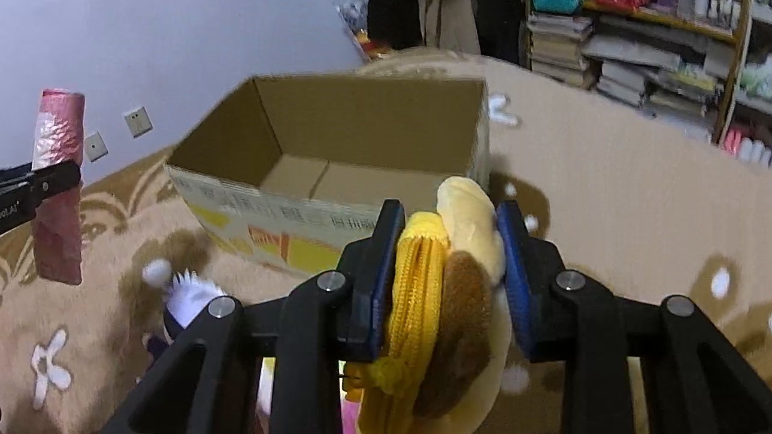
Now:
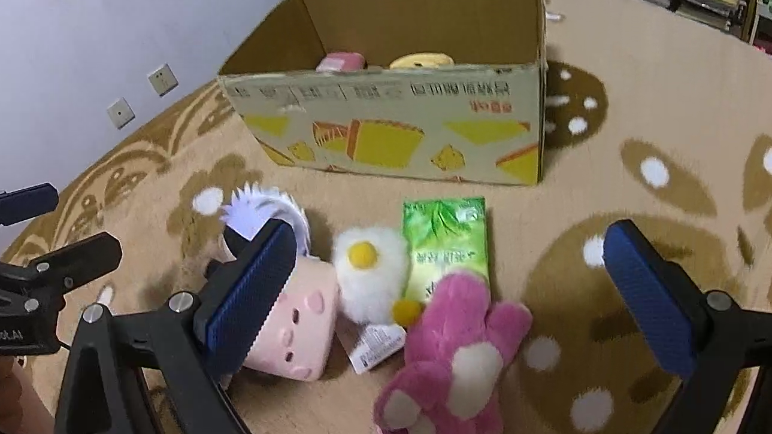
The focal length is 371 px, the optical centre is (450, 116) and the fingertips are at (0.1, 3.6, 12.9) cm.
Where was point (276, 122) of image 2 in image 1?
[217, 216]
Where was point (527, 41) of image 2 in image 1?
[460, 166]
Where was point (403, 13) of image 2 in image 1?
[351, 117]
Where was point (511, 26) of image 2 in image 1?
[448, 146]
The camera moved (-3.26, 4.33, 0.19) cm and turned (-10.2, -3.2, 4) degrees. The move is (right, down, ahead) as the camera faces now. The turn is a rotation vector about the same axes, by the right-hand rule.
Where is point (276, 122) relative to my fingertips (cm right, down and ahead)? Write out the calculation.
Match in image 1: (217, 216)
Lens distortion: too large to triangulate
Depth by eye ≈ 26.9 cm
Right of the camera ≈ -13.6 cm
Down from the camera ≈ 0.5 cm
From the fingertips = (right, down, depth) - fingertips = (-13.6, 0.5, 26.9) - (0.1, 3.6, 12.9) = (-13.7, -3.1, 14.0) cm
If I closed now, would that point be between the fingertips? no
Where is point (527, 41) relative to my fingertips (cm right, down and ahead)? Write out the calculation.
Match in image 1: (460, 166)
Lens distortion: too large to triangulate
Depth by eye ≈ 33.5 cm
Right of the camera ≈ 7.2 cm
Down from the camera ≈ -7.0 cm
From the fingertips = (right, down, depth) - fingertips = (7.2, -7.0, 33.5) - (0.1, 3.6, 12.9) = (7.1, -10.6, 20.6) cm
If I closed now, would that point be between the fingertips? no
